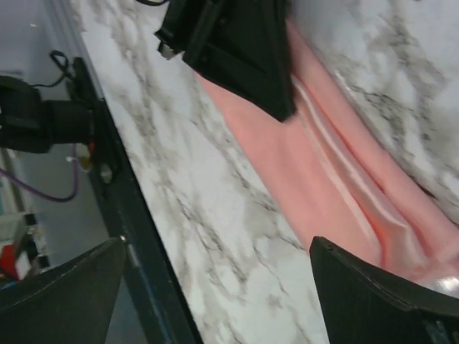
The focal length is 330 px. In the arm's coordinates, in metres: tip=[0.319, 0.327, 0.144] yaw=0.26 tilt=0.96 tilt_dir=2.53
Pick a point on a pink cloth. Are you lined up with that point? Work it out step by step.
Pink cloth: at (337, 186)
Where the gripper would land if lowered vertically: (328, 205)
Error right in the picture ≈ 0.005 m
Error up in the picture ≈ 0.013 m
Picture right, in the arm's axes = (cos(yaw), sin(yaw)) = (cos(0.26), sin(0.26)) = (0.966, 0.257)
Picture up, in the arm's axes = (-sin(yaw), cos(yaw)) = (-0.257, 0.966)
Move = error right × picture right + error up × picture up = 0.005 × (0.966, 0.257) + 0.013 × (-0.257, 0.966) = (0.001, 0.014) m
Target = tip + move = (0.319, 0.327) + (0.001, 0.014) = (0.320, 0.341) m
Distance to move = √(0.001² + 0.014²) = 0.014 m
Lined up (within 0.02 m)? 0.014 < 0.02, so yes
